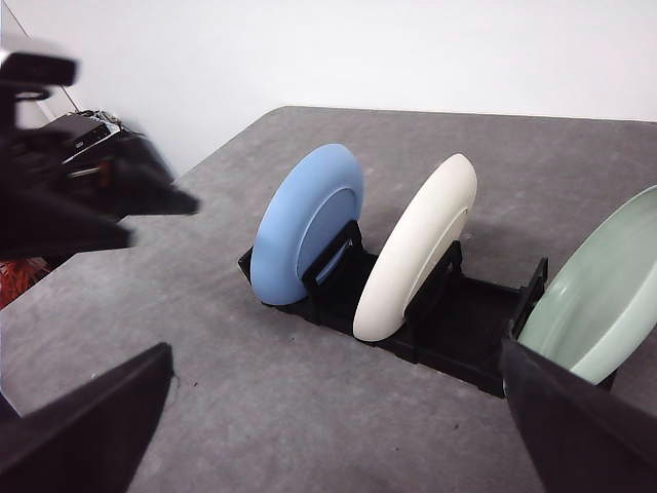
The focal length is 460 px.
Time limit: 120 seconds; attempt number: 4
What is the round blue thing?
It is a blue plate standing on its edge.
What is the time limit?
The time limit is 120 seconds.
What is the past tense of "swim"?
Swam
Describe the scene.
Three plates, one blue, one cream and one pale green, stand upright in a black rack on a grey surface. A dark robot gripper is blurred at the left, and there is a plain white wall behind.
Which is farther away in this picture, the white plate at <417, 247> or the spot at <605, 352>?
The white plate at <417, 247>
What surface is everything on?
Everything is on a flat, dull grey surface.
